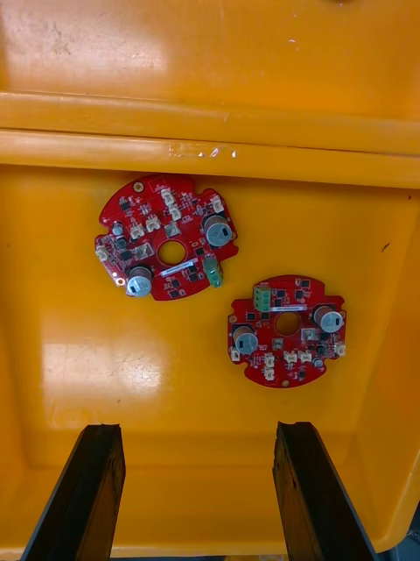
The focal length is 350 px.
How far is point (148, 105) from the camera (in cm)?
15.1
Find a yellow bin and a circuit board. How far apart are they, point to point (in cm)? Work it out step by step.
Yellow bin: pixel (315, 138), depth ≈ 15.9 cm
Circuit board: pixel (260, 334), depth ≈ 26.0 cm
Offset in the image plane ≈ 10.9 cm
Depth offset = 26.0 - 15.9 = 10.1 cm
Total distance = sqrt(offset in the image plane^2 + depth offset^2) = sqrt(10.9^2 + 10.1^2) = 14.9 cm
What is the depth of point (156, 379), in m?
0.28
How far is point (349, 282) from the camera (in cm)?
25.9
